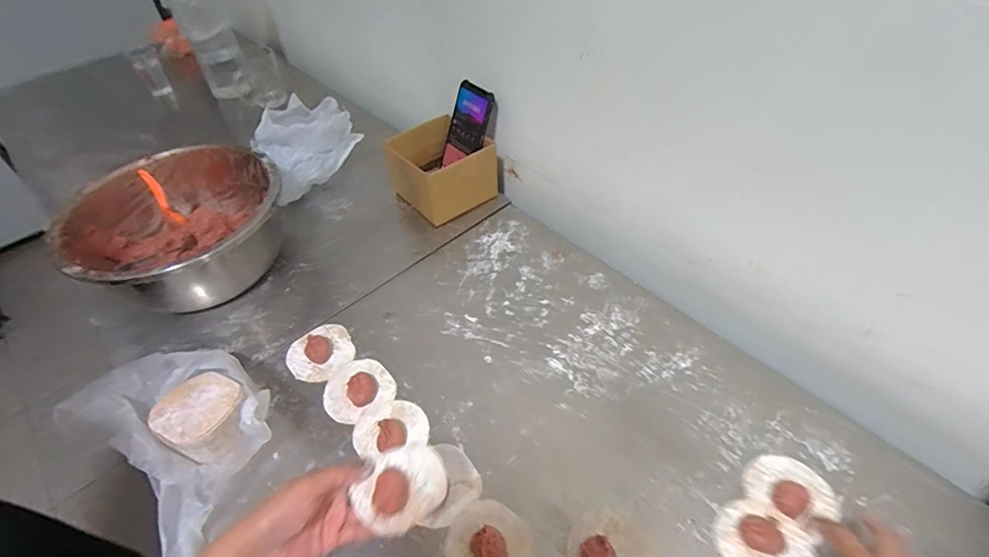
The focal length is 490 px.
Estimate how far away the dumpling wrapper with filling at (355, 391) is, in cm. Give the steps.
Edge pixels: (325, 411), (388, 371)
True size: about 9.1 cm
Size in pixels = sqrt((388 - 325)^2 + (411 - 371)^2) = 75 px
Depth = focal length * true size / size in pixels = 490 * 9.1 / 75 = 59.5 cm
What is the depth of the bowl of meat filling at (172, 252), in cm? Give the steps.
Edge pixels: (48, 230), (281, 230)
True size: about 34.5 cm
Size in pixels = 281 - 48 = 233 px
Depth = focal length * true size / size in pixels = 490 * 34.5 / 233 = 72.6 cm
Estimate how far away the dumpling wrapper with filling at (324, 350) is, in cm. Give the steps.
Edge pixels: (291, 374), (350, 334)
True size: about 9.1 cm
Size in pixels = sqrt((350 - 291)^2 + (374 - 334)^2) = 71 px
Depth = focal length * true size / size in pixels = 490 * 9.1 / 71 = 62.8 cm
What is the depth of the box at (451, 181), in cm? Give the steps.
Edge pixels: (395, 193), (495, 143)
True size: about 18.7 cm
Size in pixels = sqrt((495 - 395)^2 + (193 - 143)^2) = 112 px
Depth = focal length * true size / size in pixels = 490 * 18.7 / 112 = 81.8 cm
